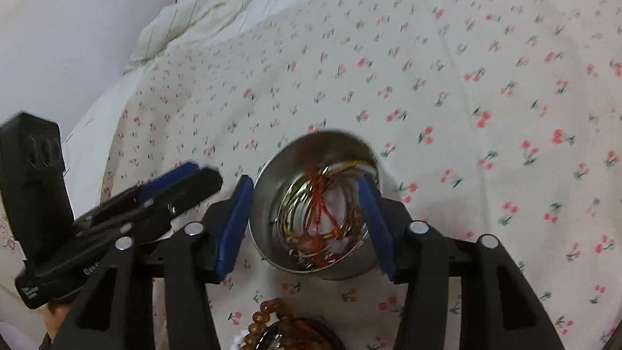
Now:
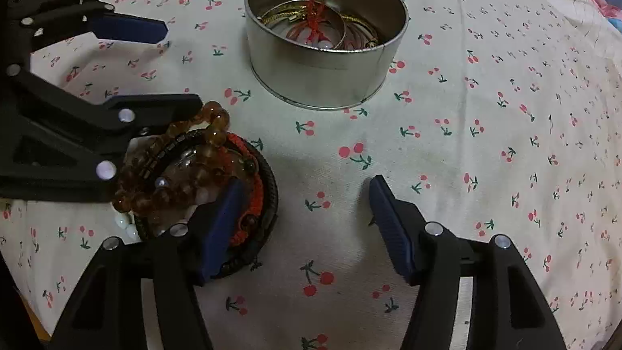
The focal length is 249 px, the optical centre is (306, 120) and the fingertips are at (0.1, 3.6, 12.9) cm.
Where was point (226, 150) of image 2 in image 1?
[299, 332]
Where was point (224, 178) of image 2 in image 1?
[306, 347]
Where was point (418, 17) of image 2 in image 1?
[412, 107]
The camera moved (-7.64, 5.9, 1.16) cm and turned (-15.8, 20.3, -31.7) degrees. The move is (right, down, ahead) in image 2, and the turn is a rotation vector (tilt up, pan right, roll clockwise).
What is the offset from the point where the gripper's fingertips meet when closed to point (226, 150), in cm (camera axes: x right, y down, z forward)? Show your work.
Same point in image 1: (299, 332)
Lens distortion: too large to triangulate
Depth by eye ≈ 12.4 cm
Right of the camera ≈ -4.1 cm
Down from the camera ≈ 1.6 cm
Offset = (right, down, depth) − fingertips = (-4.1, 1.6, 12.4) − (0.1, 3.6, 12.9) = (-4.2, -2.0, -0.5) cm
Would closing now pinch that exact spot? no
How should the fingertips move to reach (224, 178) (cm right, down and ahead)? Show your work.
Same point in image 1: (306, 347)
Lens distortion: too large to triangulate
Depth by eye ≈ 11.6 cm
Right of the camera ≈ -4.0 cm
Down from the camera ≈ 2.9 cm
Offset = (right, down, depth) − fingertips = (-4.0, 2.9, 11.6) − (0.1, 3.6, 12.9) = (-4.1, -0.7, -1.3) cm
Would closing now pinch that exact spot? maybe
